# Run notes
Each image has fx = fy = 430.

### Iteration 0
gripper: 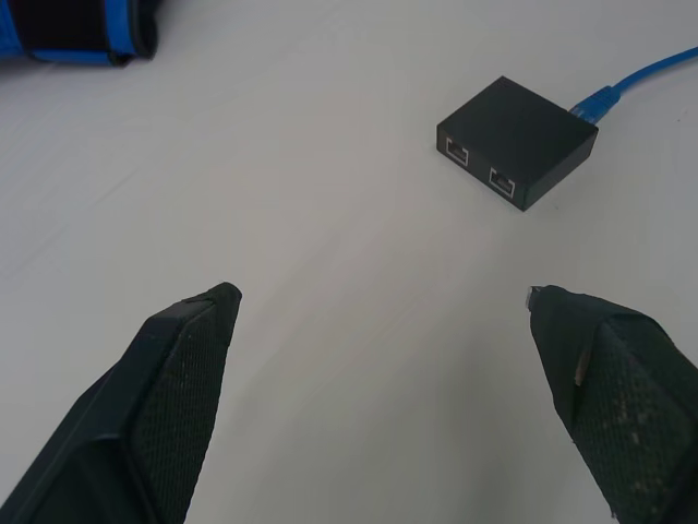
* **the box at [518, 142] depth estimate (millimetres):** 194

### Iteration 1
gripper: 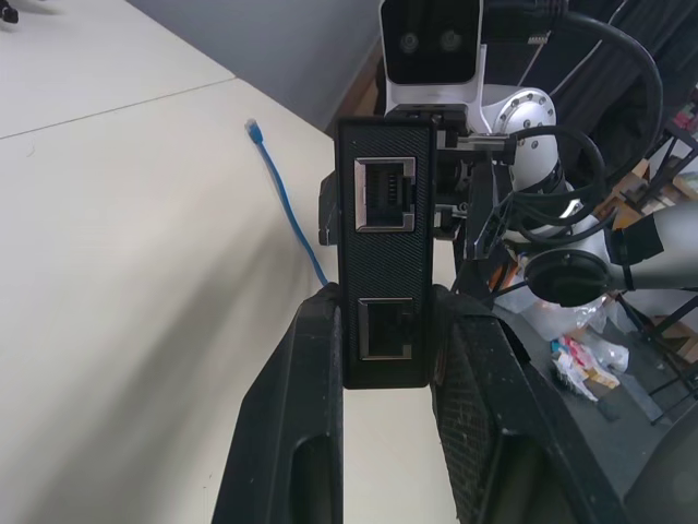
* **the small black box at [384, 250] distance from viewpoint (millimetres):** 93
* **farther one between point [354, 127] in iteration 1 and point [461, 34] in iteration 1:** point [461, 34] in iteration 1
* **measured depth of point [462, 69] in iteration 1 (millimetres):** 181

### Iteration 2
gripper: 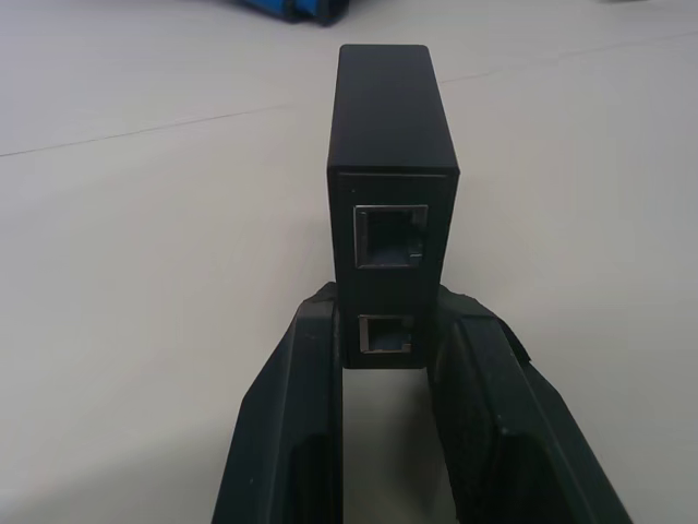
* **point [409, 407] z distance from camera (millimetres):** 90
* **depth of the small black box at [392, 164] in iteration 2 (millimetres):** 69

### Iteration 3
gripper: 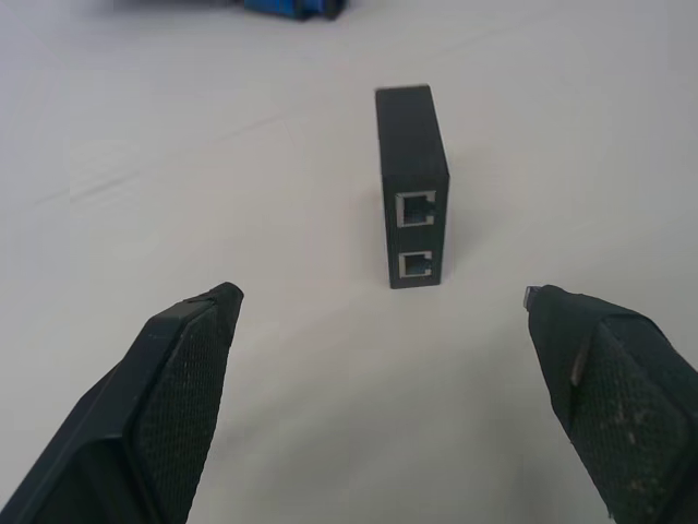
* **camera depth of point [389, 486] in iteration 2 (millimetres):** 82
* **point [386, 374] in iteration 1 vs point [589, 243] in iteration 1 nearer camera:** point [386, 374] in iteration 1
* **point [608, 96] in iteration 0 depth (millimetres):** 206
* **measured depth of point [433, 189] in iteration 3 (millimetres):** 134
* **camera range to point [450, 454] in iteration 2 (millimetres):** 73
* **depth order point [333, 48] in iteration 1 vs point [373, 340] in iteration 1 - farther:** point [333, 48] in iteration 1
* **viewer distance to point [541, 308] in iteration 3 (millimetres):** 95
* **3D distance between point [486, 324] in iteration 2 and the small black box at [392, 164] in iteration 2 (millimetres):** 32
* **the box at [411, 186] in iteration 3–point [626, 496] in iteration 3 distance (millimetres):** 94
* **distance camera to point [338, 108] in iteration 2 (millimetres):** 80
